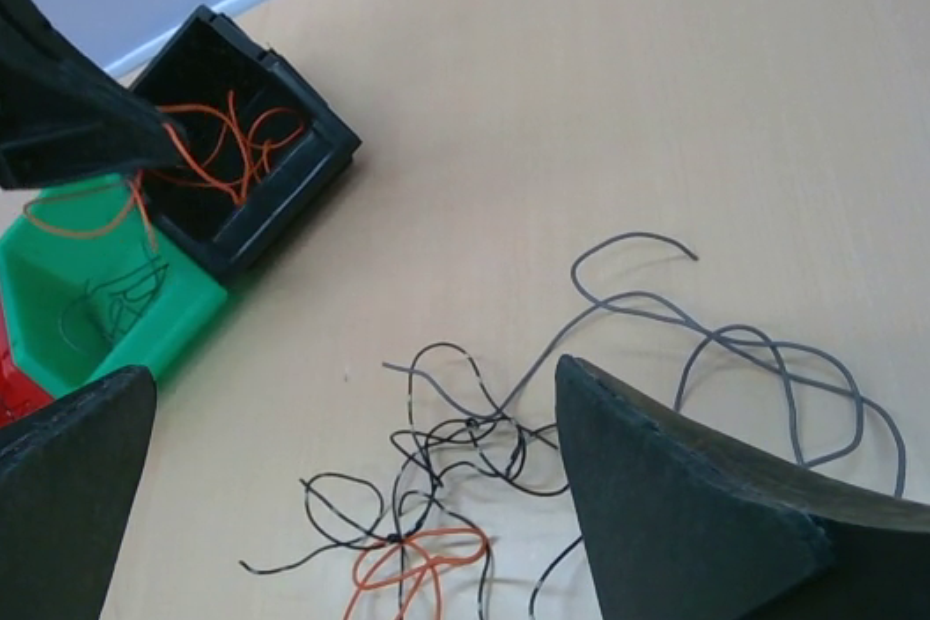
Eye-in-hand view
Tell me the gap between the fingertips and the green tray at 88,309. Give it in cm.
43.7 cm.

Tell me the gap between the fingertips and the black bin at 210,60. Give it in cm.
41.7 cm.

